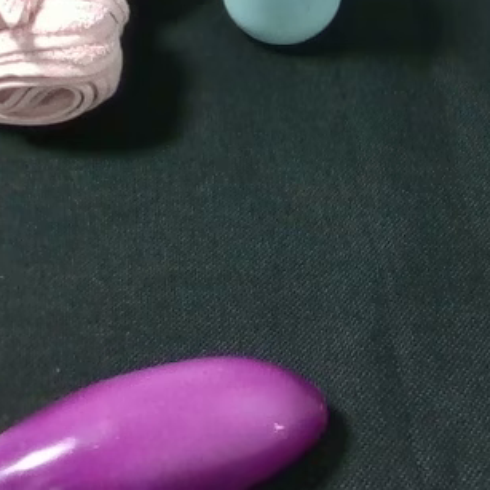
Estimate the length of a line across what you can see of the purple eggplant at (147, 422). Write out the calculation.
Real size ≈ 11.2 cm
Edges: (18, 422), (326, 422)
Size in the image = 326 - 18 = 308 px
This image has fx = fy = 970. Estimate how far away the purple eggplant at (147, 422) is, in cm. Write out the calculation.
Distance from the camera = focal length × real size / size in the image = 970 × 11.2 / 308 = 35.3 cm
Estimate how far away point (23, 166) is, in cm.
47.4
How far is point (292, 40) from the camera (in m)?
0.533
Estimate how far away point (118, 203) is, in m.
0.461
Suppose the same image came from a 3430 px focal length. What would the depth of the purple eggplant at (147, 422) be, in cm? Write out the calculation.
Distance from the camera = focal length × real size / size in the image = 3430 × 11.2 / 308 = 124.7 cm
